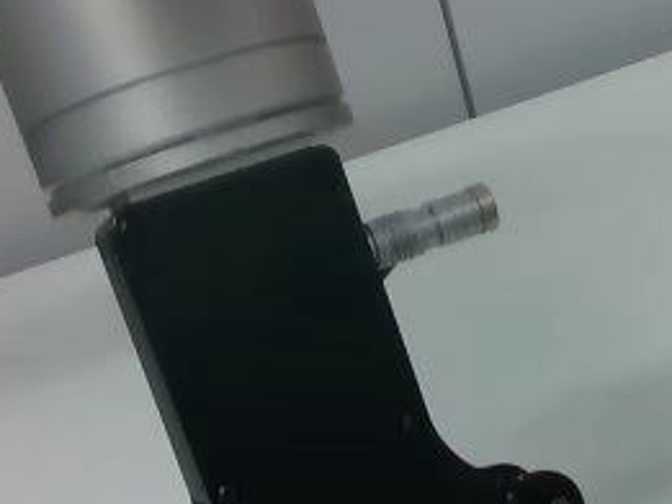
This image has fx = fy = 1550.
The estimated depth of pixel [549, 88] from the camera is seventy-four centimetres.
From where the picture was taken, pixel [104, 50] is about twenty-six centimetres away.
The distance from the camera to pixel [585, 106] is sixty-eight centimetres.
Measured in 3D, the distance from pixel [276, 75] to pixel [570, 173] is thirty-seven centimetres.
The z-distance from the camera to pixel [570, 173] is sixty-three centimetres.
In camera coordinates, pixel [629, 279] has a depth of fifty-four centimetres.
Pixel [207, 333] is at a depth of twenty-seven centimetres.
